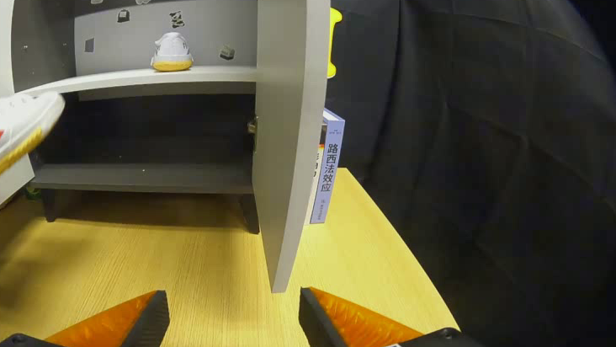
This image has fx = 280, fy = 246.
1. Of the point at (317, 37) and the shelved shoe located at (171, 50), which sits deeper in the scene? Format: JSON
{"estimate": "shelved shoe located at (171, 50)"}
2. Find how much deeper the book located at (328, 178) is than the wooden floor located at (196, 287) in this image. In cm, please. Format: JSON
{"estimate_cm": 17.6}
3. Tell me how far into the scene the point at (397, 29) sits, measured from the camera. In cm, please. Format: JSON
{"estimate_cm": 83.6}
4. Find the real distance, not the image one, between the shelved shoe located at (171, 50) and the wooden floor located at (196, 287). In cm, please. Format: JSON
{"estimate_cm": 44.5}
5. Which of the two, the point at (237, 98) or the point at (432, 258), is further from the camera? Format: JSON
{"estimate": "point at (432, 258)"}
